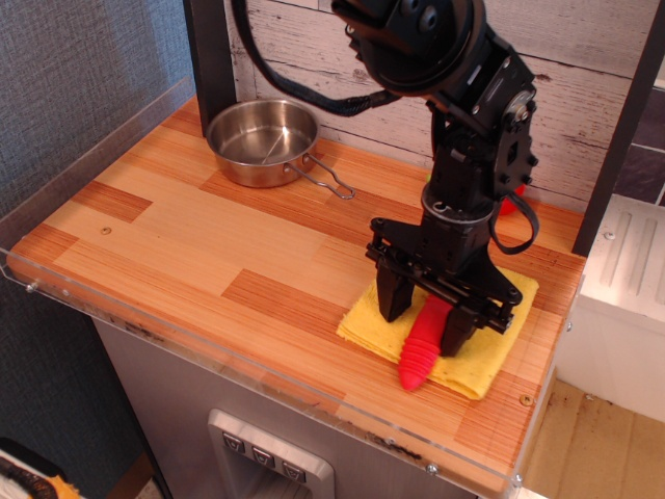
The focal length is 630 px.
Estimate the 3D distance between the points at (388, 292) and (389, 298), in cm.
0.5
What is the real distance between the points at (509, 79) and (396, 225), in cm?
14.1
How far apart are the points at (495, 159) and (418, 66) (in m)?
0.091
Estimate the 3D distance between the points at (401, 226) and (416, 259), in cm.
3.0
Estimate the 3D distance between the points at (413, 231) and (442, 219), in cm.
5.8
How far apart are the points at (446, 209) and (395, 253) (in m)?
0.064
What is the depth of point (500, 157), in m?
0.304
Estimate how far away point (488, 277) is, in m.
0.370
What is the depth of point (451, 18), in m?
0.228
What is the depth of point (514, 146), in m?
0.313
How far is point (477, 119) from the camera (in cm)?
27.7
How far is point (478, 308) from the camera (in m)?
0.370
